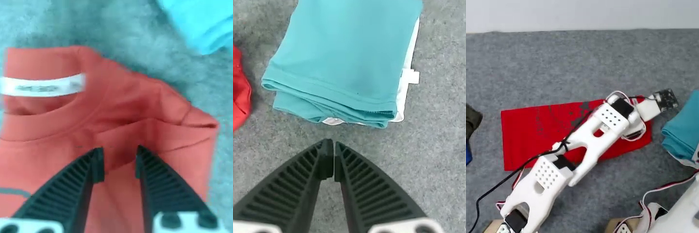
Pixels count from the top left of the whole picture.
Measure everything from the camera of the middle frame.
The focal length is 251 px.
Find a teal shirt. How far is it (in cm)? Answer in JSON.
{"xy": [345, 50], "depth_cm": 28.0}
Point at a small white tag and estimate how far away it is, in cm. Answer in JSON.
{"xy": [410, 76], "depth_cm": 29.4}
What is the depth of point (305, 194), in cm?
9.4
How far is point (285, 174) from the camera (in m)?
0.101
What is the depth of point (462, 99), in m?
0.332
